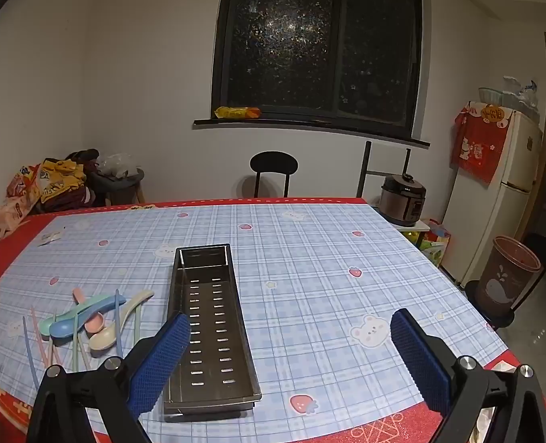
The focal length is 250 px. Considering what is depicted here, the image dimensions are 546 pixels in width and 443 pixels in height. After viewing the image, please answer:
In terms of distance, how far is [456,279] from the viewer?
1.458 meters

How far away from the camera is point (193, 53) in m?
1.088

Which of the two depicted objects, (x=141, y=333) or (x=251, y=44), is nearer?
(x=141, y=333)

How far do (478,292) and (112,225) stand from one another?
1321mm

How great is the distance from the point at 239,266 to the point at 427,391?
0.402 m

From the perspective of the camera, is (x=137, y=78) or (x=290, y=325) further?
(x=137, y=78)

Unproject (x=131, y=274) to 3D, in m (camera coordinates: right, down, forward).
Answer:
(-0.265, 0.093, 0.398)

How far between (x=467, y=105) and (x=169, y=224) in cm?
203.3

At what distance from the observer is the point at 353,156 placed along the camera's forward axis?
1488 mm

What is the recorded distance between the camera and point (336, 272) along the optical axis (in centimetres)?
43.5

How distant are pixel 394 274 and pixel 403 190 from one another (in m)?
0.986

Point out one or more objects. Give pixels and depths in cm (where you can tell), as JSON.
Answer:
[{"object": "metal tray", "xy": [209, 327], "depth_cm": 30.9}, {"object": "fridge", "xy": [502, 198]}]

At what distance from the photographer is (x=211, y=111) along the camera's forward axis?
1255 millimetres

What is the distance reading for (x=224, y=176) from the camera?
1.422m

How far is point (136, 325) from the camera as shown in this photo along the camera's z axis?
0.295 m

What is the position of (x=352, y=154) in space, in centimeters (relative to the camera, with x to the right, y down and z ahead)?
(50.1, -43.6, 148.2)

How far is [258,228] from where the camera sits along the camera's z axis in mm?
577

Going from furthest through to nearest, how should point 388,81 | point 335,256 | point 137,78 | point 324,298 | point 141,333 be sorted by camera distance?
point 388,81 > point 137,78 > point 335,256 > point 324,298 > point 141,333
